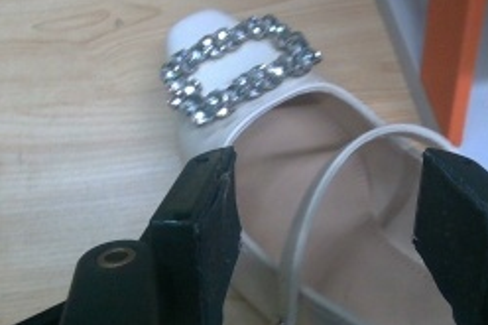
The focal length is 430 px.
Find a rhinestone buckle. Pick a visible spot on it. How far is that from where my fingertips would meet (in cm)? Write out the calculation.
Where the fingertips would meet: pixel (327, 177), depth ~ 11.2 cm
Rhinestone buckle: pixel (207, 107), depth ~ 15.6 cm
Forward = object depth - fingertip depth = 15.6 - 11.2 = 4.4 cm
Right of the fingertips ~ -4.0 cm
Down from the fingertips ~ -2.5 cm
Straight-line distance = sqrt(forward**2 + right**2 + down**2) = sqrt(4.4**2 + (-4.0)**2 + (-2.5)**2) = 6.5 cm
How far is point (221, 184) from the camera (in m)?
0.09
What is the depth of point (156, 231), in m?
0.07
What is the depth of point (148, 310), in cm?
5.9
